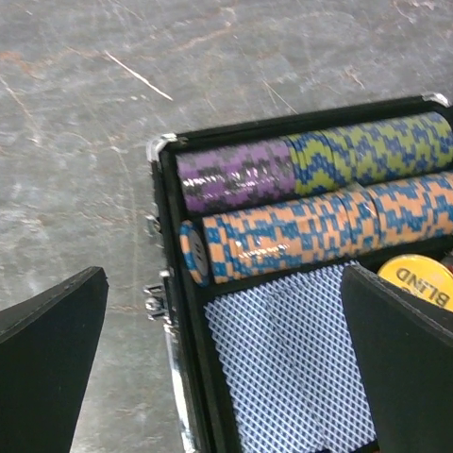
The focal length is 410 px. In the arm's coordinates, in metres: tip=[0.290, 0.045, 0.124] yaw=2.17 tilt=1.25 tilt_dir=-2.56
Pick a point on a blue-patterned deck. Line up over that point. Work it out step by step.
Blue-patterned deck: pixel (292, 359)
Going straight down, the gripper lands at: (219, 312)
Offset right in the picture ≈ 0.040 m
Offset up in the picture ≈ -0.025 m
Picture right, in the arm's axes = (cos(yaw), sin(yaw)) = (cos(2.17), sin(2.17)) = (-0.564, 0.826)
Picture up, in the arm's axes = (-sin(yaw), cos(yaw)) = (-0.826, -0.564)
Move = offset right × picture right + offset up × picture up = 0.040 × (-0.564, 0.826) + (-0.025) × (-0.826, -0.564) = (-0.002, 0.047) m
Target = tip + move = (0.290, 0.045) + (-0.002, 0.047) = (0.288, 0.092) m
Distance to move = √((-0.002)² + 0.047²) = 0.047 m
Lined up already (within 0.02 m)? 0.047 ≥ 0.02, so no
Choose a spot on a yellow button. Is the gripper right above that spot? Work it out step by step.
Yellow button: pixel (423, 279)
Going straight down, the gripper lands at: (219, 312)
Offset right in the picture ≈ 0.122 m
Offset up in the picture ≈ 0.021 m
Picture right, in the arm's axes = (cos(yaw), sin(yaw)) = (cos(2.17), sin(2.17)) = (-0.564, 0.826)
Picture up, in the arm's axes = (-sin(yaw), cos(yaw)) = (-0.826, -0.564)
Move = offset right × picture right + offset up × picture up = 0.122 × (-0.564, 0.826) + 0.021 × (-0.826, -0.564) = (-0.086, 0.089) m
Target = tip + move = (0.290, 0.045) + (-0.086, 0.089) = (0.204, 0.134) m
Distance to move = √((-0.086)² + 0.089²) = 0.124 m
Lined up (within 0.02 m)? 0.124 ≥ 0.02, so no
